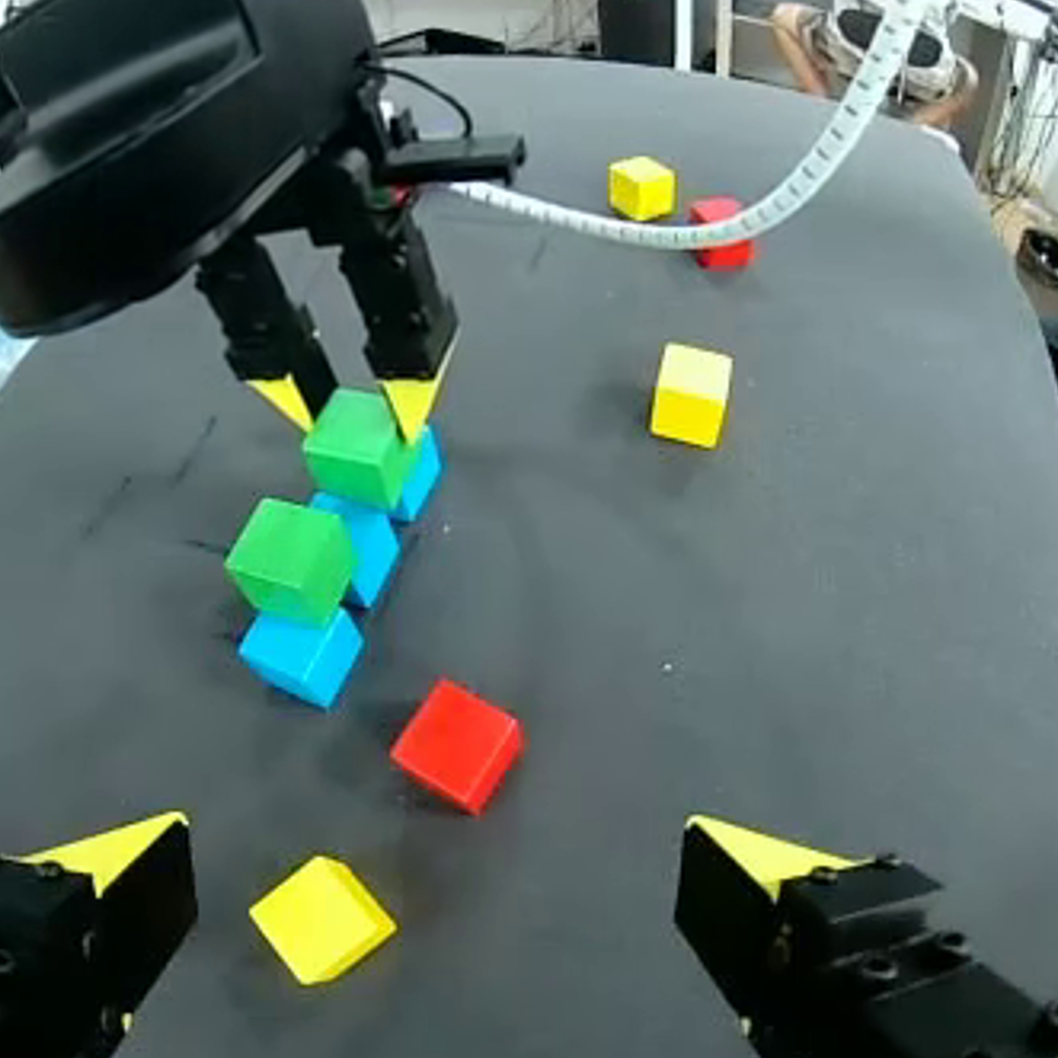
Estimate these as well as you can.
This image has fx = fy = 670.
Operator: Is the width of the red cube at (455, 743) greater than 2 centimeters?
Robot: Yes.
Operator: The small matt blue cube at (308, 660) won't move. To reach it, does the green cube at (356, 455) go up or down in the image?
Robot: Down.
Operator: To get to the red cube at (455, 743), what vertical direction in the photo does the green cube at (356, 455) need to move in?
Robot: Down.
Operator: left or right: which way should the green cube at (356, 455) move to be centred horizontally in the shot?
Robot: Right.
